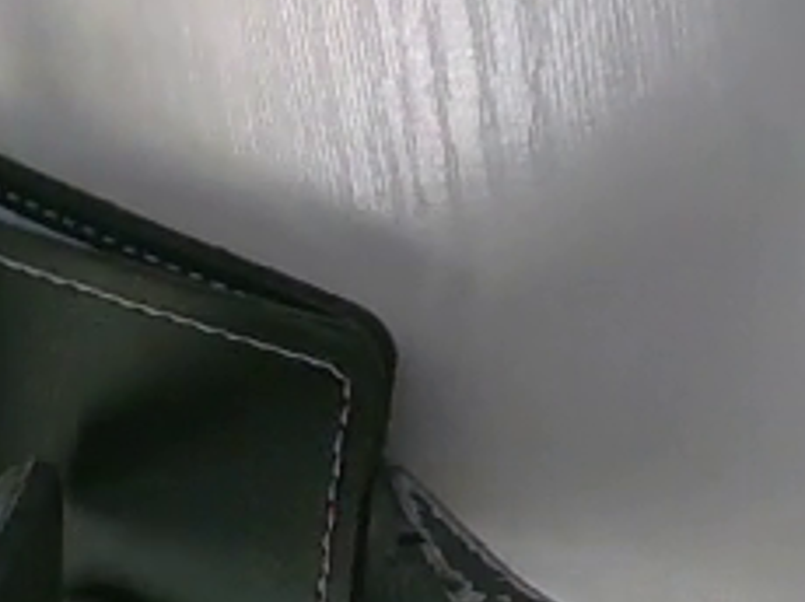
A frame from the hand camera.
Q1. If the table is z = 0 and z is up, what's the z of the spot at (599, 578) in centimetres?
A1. 0.0 centimeters

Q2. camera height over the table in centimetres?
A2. 11.0 centimeters

